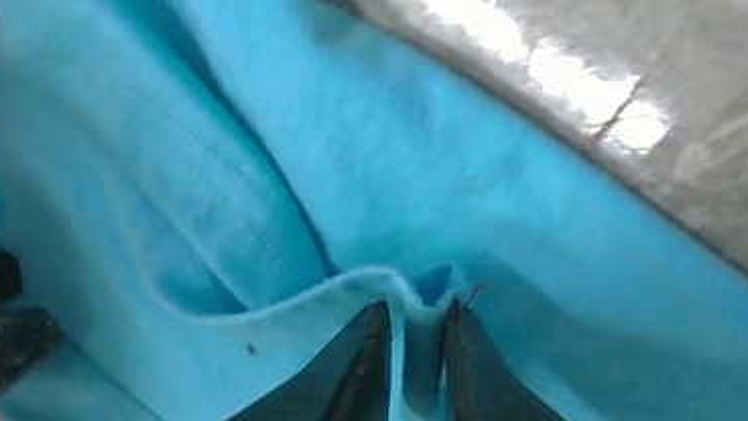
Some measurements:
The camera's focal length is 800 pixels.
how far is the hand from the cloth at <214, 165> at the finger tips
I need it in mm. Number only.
60
